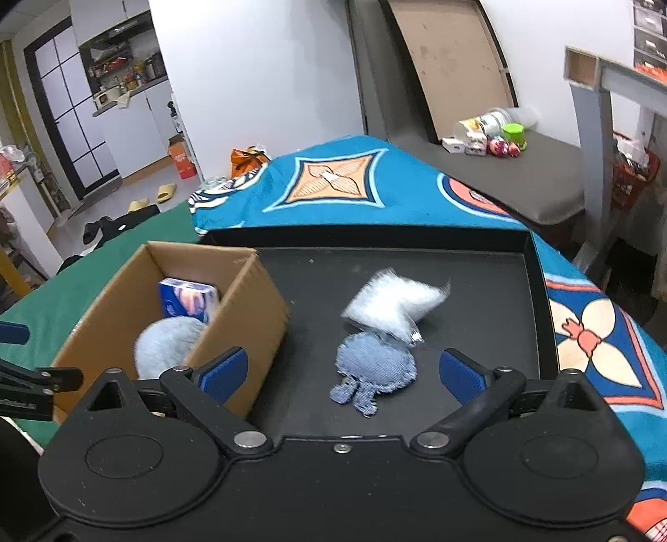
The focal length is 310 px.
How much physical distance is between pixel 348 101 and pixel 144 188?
1.666m

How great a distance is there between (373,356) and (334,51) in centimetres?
157.5

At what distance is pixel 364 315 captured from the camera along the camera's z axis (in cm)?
26.1

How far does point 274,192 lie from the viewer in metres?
0.512

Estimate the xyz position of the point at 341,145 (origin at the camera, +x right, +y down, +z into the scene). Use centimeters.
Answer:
(-0.2, -26.5, 60.4)

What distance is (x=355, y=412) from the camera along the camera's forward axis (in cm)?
22.6

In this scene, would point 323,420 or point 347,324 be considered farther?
point 347,324

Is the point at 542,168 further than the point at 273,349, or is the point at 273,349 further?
the point at 542,168

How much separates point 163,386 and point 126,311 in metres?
0.243

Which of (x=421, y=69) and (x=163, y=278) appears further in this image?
(x=421, y=69)

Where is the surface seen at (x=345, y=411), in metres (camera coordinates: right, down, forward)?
(0.003, 0.107, 0.227)

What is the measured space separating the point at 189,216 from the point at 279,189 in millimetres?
179

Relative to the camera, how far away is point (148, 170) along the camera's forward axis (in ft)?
7.191

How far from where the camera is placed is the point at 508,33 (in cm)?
56.9

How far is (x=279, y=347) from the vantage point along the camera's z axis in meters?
0.282

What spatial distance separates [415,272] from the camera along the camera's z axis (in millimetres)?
316

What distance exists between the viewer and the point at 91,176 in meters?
2.312

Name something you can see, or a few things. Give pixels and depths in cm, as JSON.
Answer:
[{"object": "denim toy", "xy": [375, 367], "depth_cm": 23.3}, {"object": "black tray", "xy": [492, 292], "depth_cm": 27.8}]
